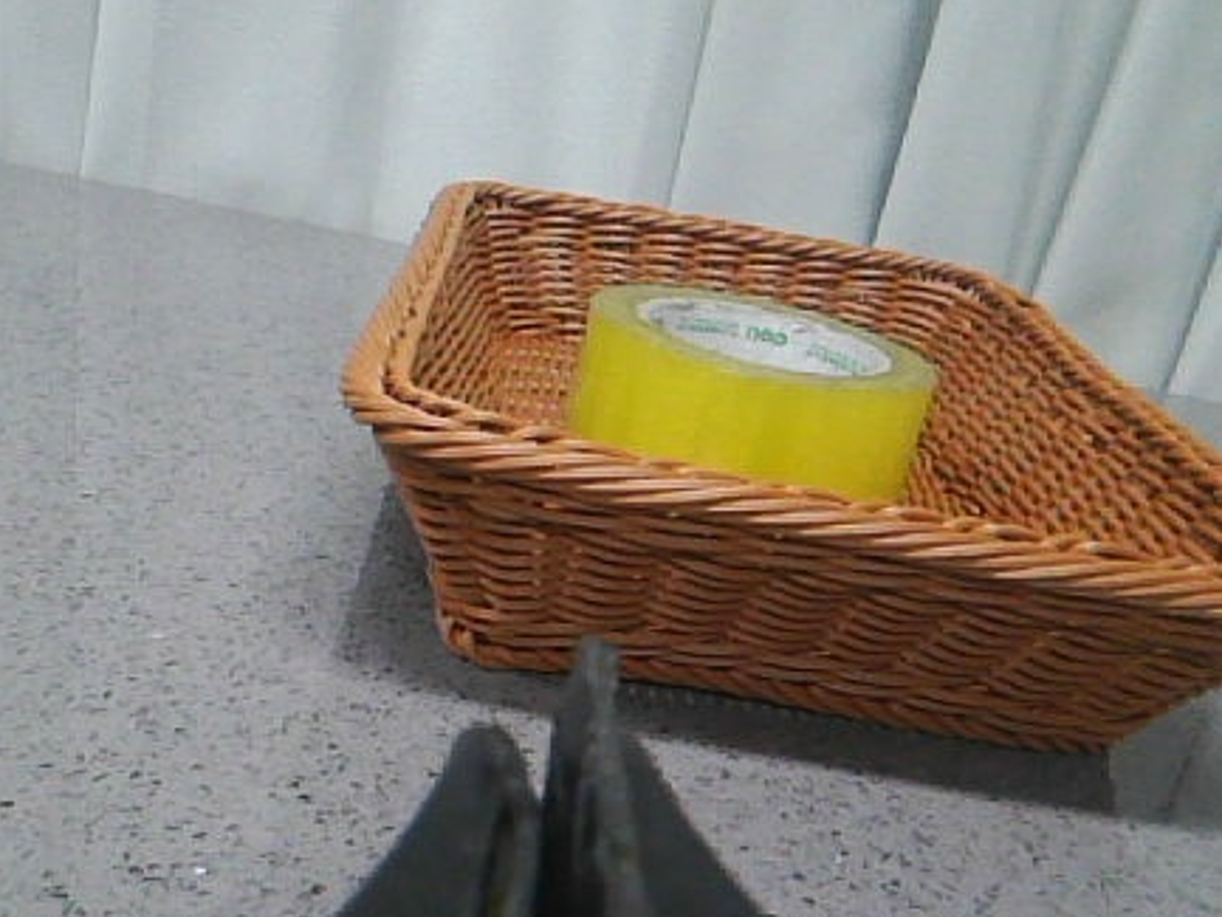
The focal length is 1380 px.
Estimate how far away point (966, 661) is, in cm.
32.3
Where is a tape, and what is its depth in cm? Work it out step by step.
Location: (763, 390)
Edge pixels: (581, 351), (920, 424)
Size in the image = √((920 - 581)² + (424 - 351)²) = 347 px
Physical size ≈ 10.5 cm
Distance = focal length × physical size / size in the image = 1380 × 10.5 / 347 = 41.8 cm
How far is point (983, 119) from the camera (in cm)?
73.8
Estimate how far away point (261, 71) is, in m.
0.737
